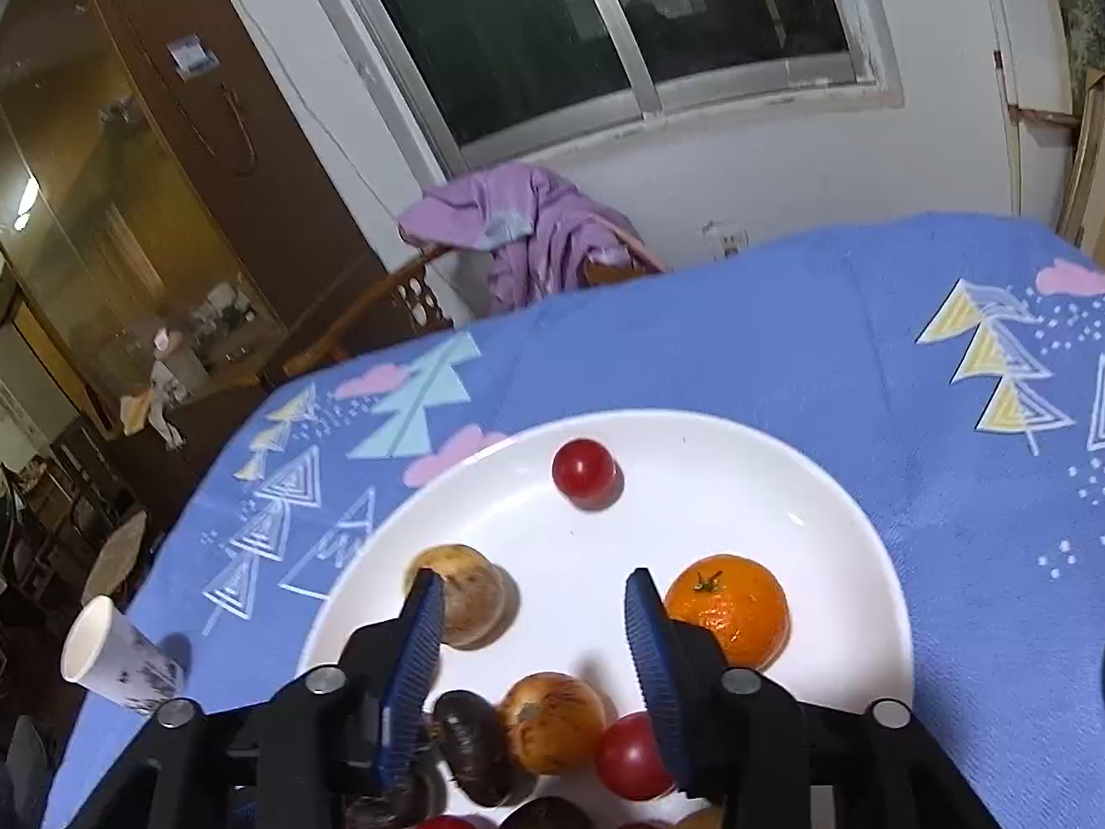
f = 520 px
Q1. Looking at the picture, what's the actual width of the small red tomato? Tell me briefly.
A1. 3.0 cm

Q2. Depth of the small red tomato from the viewer? Tell me briefly.
A2. Approximately 24.7 cm.

Q3. Which has the larger distance to the camera, the paper cup or the blue tablecloth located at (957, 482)? Tell me briefly.
A3. The paper cup is further.

Q4. Between the blue tablecloth and the paper cup located at (115, 655), what's the distance? Tell me briefly.
A4. Around 49.8 cm.

